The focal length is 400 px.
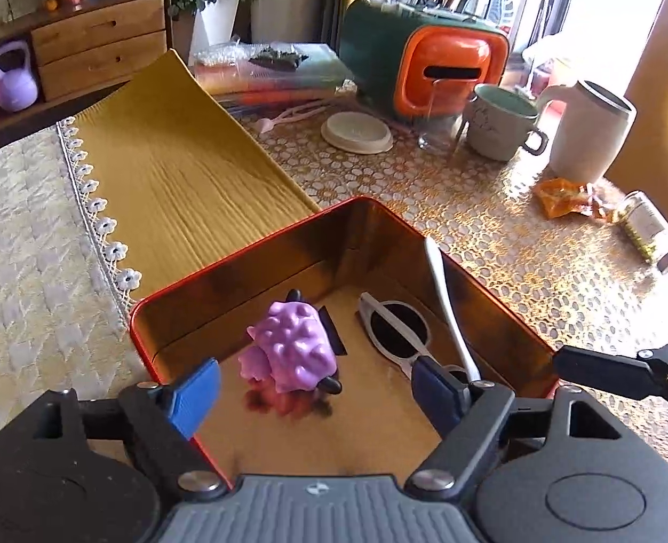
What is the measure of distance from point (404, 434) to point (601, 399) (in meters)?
0.18

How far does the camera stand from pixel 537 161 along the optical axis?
0.48 meters

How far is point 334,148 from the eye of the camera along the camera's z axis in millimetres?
428

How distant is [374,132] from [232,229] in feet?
0.72

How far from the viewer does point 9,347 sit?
0.721 ft

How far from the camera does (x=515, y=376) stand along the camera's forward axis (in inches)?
9.31

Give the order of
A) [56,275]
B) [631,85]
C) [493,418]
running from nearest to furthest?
1. [493,418]
2. [56,275]
3. [631,85]

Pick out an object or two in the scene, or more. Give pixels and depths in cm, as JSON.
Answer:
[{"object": "shallow red metal tin", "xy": [263, 245], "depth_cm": 23.4}, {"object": "knobbly purple plastic toy animal", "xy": [293, 347], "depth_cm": 20.1}, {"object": "white plastic spoon", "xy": [448, 307], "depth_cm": 21.1}]

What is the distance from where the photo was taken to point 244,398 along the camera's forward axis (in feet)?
0.77

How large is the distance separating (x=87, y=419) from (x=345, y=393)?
18.6 centimetres

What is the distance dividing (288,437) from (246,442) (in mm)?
25

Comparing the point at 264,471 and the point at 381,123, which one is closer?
the point at 264,471

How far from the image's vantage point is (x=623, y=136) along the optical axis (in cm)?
37.9

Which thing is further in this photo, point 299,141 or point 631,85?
point 631,85

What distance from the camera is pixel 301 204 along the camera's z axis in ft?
1.16

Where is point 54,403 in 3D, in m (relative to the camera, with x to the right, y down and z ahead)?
(-0.066, 0.032, 0.075)

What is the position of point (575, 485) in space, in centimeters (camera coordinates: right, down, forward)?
(4.2, 3.7, 5.2)

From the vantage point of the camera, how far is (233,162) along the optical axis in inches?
15.07
